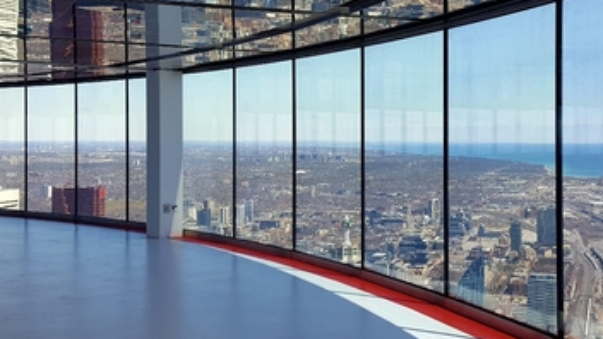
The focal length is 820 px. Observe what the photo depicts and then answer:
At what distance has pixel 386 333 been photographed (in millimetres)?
9513

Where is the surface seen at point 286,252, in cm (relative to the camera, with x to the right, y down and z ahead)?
(-27, 157, 1564)

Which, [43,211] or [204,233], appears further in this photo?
[43,211]

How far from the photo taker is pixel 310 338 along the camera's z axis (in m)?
9.26

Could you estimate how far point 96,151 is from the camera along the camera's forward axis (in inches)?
842

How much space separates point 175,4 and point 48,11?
211cm

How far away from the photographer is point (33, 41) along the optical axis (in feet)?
47.3

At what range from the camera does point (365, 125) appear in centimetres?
1351

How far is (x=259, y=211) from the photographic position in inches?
663

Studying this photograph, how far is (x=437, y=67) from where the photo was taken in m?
12.3

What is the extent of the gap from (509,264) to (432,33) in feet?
11.4

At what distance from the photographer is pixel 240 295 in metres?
11.8

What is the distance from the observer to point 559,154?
8.78 m

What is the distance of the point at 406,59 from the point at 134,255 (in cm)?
646

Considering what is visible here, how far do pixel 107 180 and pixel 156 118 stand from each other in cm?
375

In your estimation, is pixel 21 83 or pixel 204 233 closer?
pixel 204 233

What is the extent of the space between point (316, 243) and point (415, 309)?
418cm

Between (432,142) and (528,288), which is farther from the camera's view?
(432,142)

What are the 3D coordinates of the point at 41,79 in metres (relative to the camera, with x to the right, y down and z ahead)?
(-7.00, -2.45, 22.53)

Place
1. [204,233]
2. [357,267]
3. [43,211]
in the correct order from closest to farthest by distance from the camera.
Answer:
[357,267] → [204,233] → [43,211]

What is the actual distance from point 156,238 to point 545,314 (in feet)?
35.5

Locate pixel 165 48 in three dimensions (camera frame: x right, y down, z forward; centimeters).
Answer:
(-243, -217, 1469)

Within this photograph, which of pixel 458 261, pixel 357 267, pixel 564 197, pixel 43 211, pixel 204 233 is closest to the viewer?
pixel 564 197
